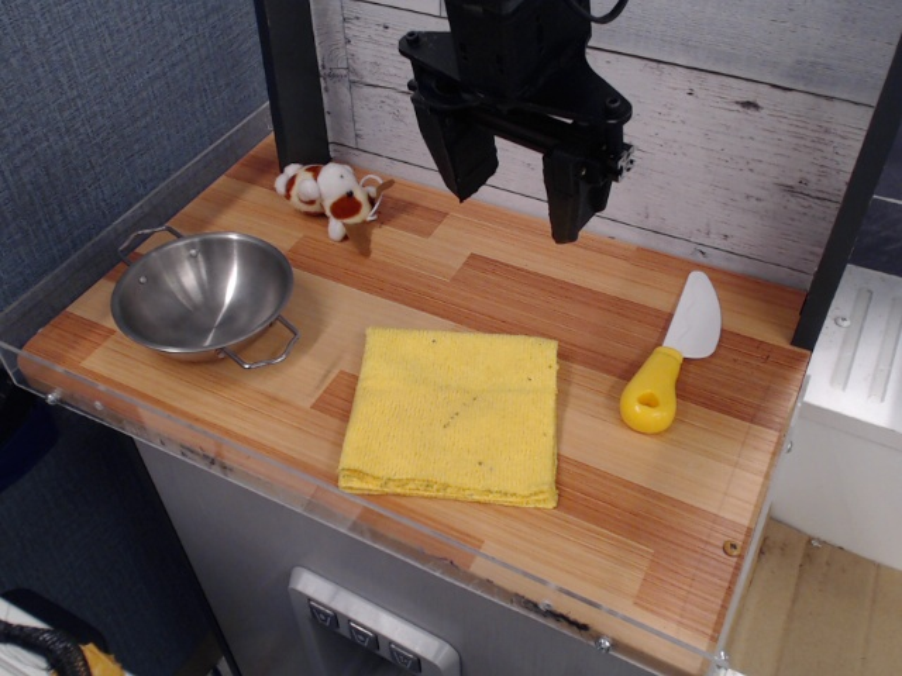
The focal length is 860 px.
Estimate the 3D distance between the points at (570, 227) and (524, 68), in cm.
6.4
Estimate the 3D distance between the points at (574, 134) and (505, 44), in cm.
4.0
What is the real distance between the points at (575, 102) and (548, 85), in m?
0.01
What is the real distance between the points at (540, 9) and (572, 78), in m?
0.03
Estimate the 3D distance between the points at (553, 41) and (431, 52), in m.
0.05
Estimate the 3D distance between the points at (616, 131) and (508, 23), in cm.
5.2
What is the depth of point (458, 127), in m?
0.35
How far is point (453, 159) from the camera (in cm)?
35.3
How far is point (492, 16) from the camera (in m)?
0.28
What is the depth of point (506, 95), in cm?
30.1
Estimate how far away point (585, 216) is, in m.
0.34
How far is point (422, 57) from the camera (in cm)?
32.7
